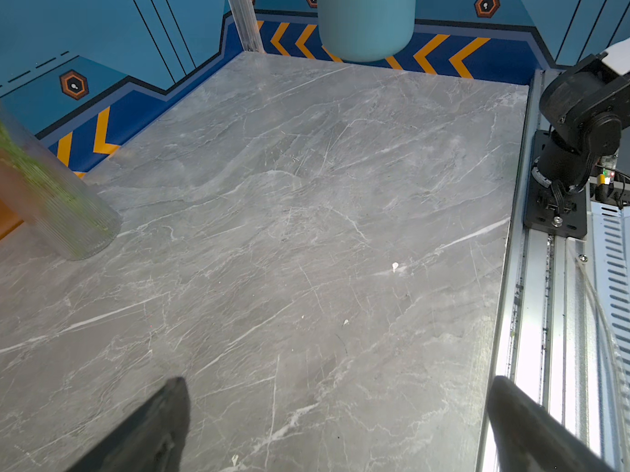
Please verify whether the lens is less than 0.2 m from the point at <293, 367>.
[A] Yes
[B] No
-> [B]
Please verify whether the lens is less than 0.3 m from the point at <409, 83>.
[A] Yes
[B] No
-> [B]
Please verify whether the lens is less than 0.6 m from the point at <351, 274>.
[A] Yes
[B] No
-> [A]
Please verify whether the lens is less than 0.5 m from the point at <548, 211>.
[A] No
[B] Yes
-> [B]
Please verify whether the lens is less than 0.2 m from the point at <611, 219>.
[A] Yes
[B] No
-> [B]
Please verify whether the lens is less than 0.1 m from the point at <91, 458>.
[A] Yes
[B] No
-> [A]
